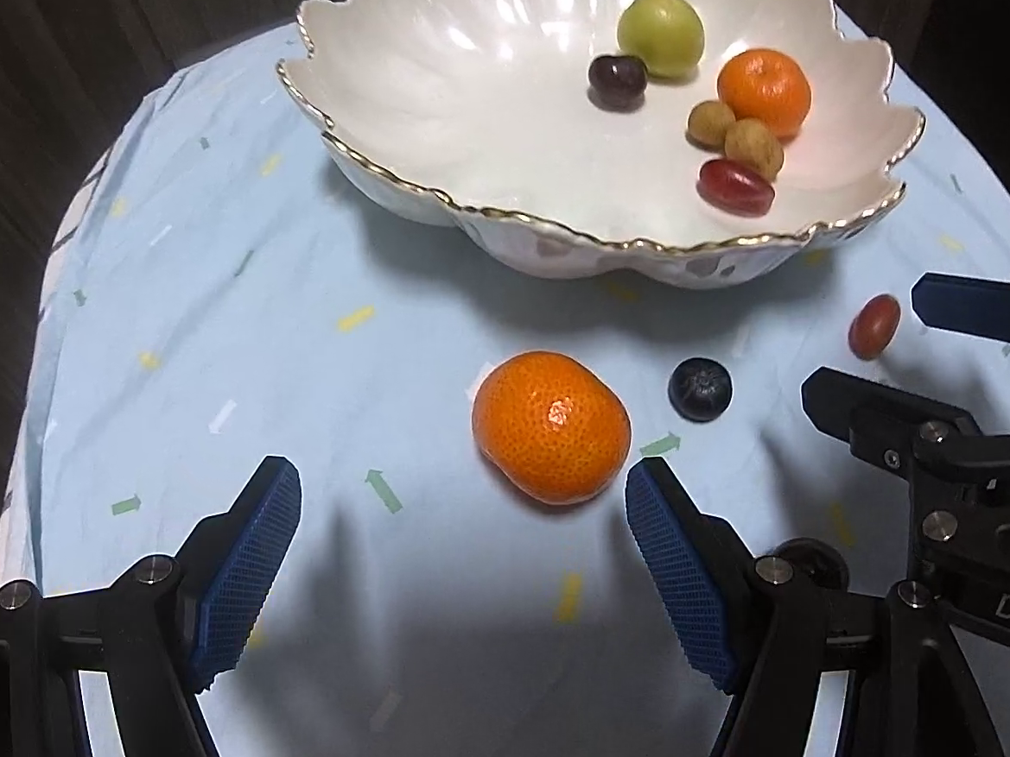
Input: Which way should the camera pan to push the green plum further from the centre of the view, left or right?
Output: left
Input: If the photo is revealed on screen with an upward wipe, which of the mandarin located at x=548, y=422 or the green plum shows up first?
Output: the mandarin
